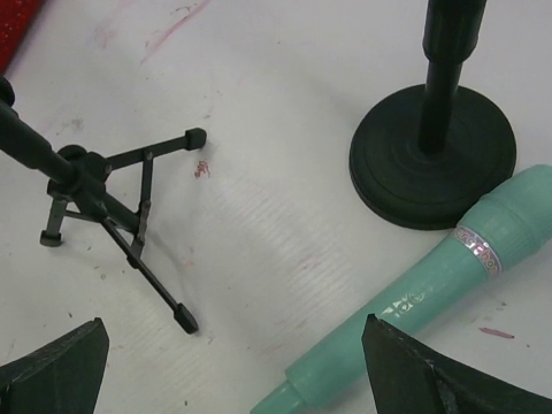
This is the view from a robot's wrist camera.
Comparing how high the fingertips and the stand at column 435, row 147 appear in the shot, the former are lower.
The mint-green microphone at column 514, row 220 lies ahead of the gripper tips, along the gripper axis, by 10.3 centimeters.
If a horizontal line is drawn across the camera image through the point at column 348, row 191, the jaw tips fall below it.
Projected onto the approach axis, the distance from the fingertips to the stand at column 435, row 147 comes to 17.2 centimeters.
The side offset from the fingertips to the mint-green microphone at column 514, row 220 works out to 15.5 centimeters to the right.
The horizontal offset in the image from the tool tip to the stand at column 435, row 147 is 12.8 centimeters to the right.
